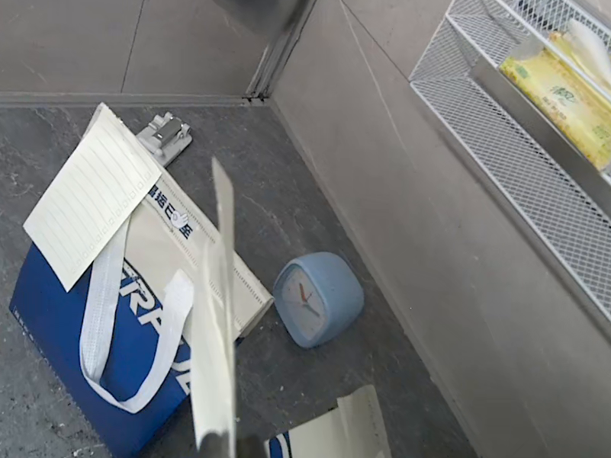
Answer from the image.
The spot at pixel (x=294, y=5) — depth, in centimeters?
roughly 9.0 cm
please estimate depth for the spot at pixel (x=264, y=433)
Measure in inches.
roughly 22.9 in
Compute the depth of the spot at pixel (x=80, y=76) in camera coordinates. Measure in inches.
roughly 31.1 in
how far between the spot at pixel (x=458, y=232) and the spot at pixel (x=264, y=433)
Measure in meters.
roughly 0.348 m
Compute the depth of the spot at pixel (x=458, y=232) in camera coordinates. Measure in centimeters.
roughly 71.9 cm
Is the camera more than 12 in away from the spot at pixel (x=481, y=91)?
yes
